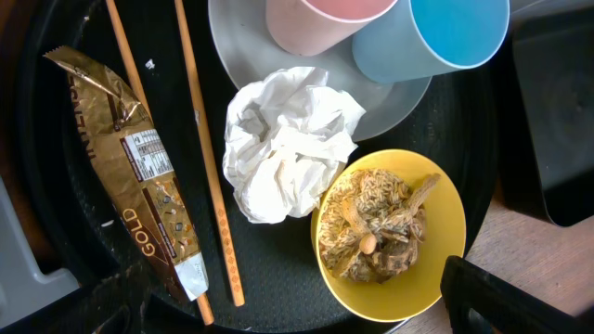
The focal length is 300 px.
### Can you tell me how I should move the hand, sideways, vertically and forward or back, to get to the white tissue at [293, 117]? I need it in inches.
left: 0.1, up: 0.7, forward: 4.2

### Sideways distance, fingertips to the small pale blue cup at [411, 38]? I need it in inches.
right: 2.6

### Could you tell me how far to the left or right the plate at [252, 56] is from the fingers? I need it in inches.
left: 1.3

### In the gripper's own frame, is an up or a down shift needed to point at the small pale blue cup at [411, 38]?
up

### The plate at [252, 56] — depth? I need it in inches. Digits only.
8.8

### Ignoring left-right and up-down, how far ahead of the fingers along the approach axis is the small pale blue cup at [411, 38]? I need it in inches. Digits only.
4.6

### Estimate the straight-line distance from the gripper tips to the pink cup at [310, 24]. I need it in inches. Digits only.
5.3

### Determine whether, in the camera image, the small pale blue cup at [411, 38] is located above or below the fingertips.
above

